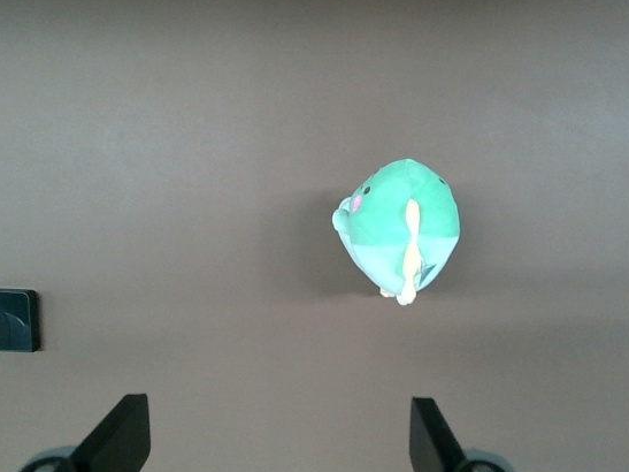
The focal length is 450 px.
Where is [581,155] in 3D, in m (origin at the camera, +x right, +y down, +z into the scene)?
(0.327, -0.098, 0.545)

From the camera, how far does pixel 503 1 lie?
533mm

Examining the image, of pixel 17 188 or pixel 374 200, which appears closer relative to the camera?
pixel 374 200

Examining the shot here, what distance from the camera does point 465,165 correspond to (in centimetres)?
55.3

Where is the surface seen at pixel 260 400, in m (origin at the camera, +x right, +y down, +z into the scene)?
(-0.073, 0.222, 0.596)

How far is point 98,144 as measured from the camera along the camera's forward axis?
0.575 meters

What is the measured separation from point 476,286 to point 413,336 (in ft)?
0.340

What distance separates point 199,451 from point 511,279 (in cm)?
47.9

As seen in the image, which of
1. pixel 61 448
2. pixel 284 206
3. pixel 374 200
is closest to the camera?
pixel 374 200

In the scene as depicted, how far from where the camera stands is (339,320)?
0.580 metres

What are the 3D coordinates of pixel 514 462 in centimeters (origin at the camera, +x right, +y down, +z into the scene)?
(26.8, 30.2, 58.4)

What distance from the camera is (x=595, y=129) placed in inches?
21.30

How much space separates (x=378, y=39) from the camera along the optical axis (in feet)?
1.788

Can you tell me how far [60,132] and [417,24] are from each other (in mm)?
473

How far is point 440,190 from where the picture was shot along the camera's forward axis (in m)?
0.401

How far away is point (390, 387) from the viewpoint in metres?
0.584

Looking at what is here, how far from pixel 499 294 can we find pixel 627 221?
0.585ft

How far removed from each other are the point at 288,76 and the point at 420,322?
0.354 m

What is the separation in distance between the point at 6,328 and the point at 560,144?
75.6 cm

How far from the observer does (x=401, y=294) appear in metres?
0.406

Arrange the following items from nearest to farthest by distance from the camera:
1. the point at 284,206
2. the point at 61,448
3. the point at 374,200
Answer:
the point at 374,200 → the point at 284,206 → the point at 61,448

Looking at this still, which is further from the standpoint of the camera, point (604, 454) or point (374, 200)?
point (604, 454)

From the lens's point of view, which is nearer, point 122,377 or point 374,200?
point 374,200
